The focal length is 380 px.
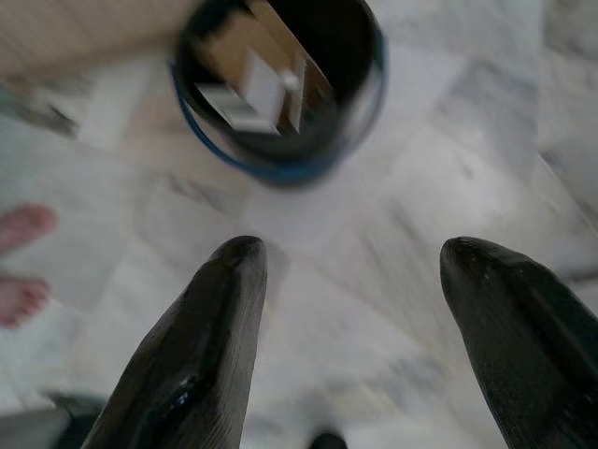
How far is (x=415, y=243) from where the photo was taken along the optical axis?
70.0cm

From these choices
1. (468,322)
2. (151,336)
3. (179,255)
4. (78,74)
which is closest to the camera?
(151,336)

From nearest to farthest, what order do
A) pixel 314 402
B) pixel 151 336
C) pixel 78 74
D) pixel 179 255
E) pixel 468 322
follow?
1. pixel 151 336
2. pixel 468 322
3. pixel 314 402
4. pixel 179 255
5. pixel 78 74

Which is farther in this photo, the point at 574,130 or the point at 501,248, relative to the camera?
the point at 574,130

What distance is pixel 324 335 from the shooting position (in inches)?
26.51

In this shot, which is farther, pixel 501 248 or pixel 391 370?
pixel 391 370

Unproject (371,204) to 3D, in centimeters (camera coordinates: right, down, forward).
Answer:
(14.3, -2.6, 72.6)

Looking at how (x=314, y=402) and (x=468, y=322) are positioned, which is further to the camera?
(x=314, y=402)

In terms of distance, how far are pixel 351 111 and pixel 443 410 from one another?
1.678 feet

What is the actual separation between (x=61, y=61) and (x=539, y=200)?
1.010 metres

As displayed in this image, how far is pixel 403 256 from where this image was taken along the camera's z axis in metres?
0.696

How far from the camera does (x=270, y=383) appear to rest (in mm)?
661

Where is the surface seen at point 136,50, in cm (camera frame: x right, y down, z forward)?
(-35.0, -36.6, 81.6)

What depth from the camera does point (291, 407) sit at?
0.648 m

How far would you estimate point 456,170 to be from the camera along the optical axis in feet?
2.394

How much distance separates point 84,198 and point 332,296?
0.577 metres

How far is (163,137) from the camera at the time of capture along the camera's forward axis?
82.7 centimetres

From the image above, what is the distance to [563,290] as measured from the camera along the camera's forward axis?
68mm

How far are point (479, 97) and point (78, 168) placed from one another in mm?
882

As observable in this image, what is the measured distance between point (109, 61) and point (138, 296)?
518 mm

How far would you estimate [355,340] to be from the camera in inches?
26.23

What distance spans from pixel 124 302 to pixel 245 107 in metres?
0.484

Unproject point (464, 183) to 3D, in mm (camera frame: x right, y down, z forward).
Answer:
(324, -66, 722)
